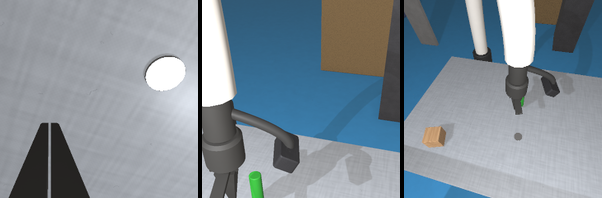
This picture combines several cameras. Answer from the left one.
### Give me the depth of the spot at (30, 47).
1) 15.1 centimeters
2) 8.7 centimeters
1)

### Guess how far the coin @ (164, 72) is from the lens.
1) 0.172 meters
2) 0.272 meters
1)

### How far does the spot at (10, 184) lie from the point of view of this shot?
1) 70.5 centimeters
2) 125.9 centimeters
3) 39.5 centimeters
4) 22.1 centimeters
4)

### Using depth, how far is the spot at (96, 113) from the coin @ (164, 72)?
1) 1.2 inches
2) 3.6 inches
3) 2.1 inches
3)

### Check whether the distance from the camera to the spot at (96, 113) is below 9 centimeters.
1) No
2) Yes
1)

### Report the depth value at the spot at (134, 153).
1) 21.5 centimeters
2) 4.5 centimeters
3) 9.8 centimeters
1)

